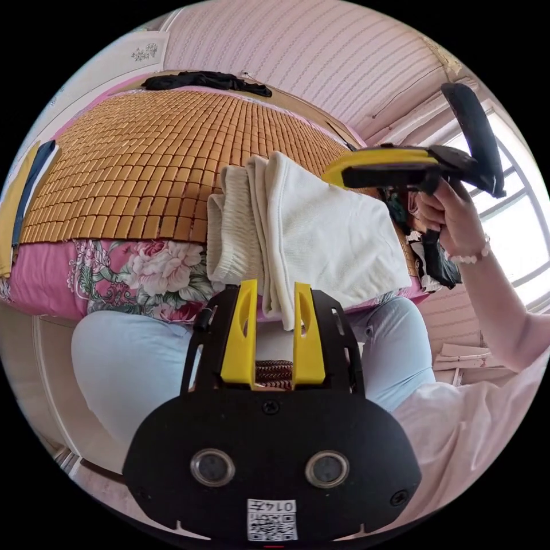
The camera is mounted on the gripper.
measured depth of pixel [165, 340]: 7.6in
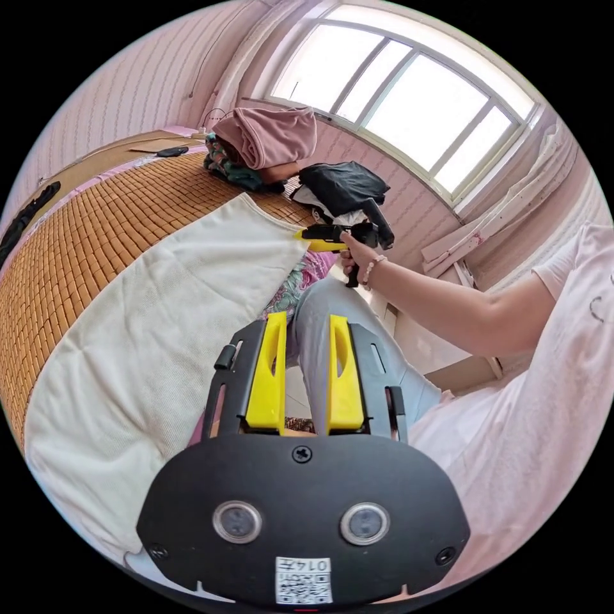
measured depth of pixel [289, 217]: 24.4in
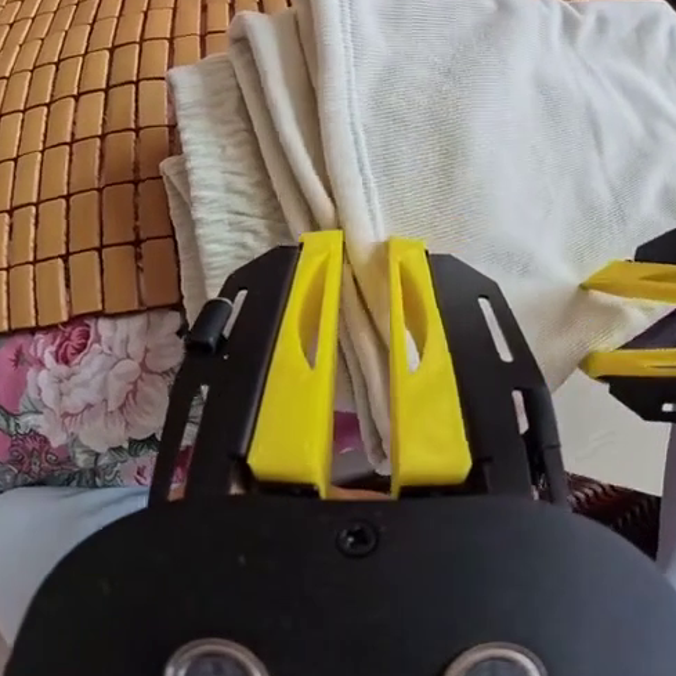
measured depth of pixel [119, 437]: 9.7in
